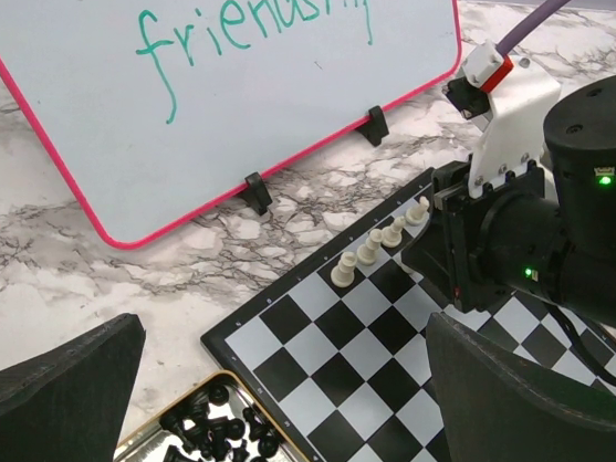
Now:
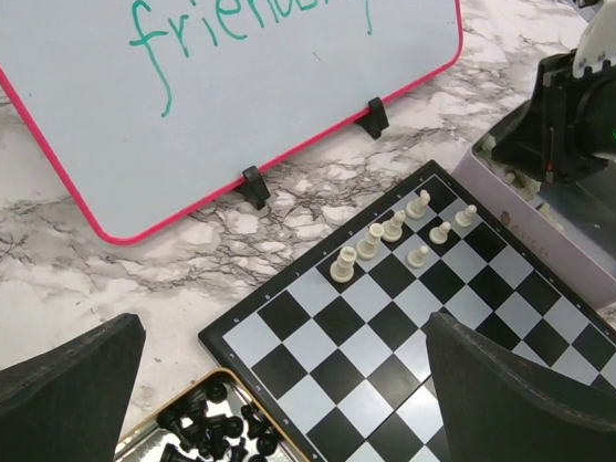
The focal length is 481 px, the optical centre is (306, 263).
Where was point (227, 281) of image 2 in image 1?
[229, 285]
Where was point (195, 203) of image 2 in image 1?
[198, 209]
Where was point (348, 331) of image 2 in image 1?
[349, 334]
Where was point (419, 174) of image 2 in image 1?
[419, 181]
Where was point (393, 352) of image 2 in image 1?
[392, 355]
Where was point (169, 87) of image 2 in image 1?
[174, 95]
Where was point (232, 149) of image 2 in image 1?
[235, 156]
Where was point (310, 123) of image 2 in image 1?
[311, 130]
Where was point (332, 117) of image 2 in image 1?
[332, 125]
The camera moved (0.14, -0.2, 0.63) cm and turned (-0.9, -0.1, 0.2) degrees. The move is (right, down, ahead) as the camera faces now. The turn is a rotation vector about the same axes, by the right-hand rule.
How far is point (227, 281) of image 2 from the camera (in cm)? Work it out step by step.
Match in image 1: (229, 285)
Lens distortion: small
Without the rotation = (229, 285) rotated by (0.9, 0.1, -0.2) degrees = (230, 278)
Parallax in x = 230 - 227 = 3 px, too small to triangulate
Depth ≈ 40.7 cm
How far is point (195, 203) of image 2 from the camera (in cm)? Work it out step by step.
Match in image 1: (198, 209)
Lens distortion: small
Without the rotation = (198, 209) rotated by (0.9, 0.1, -0.2) degrees = (198, 202)
Parallax in x = 198 - 195 = 3 px, too small to triangulate
Depth ≈ 40.4 cm
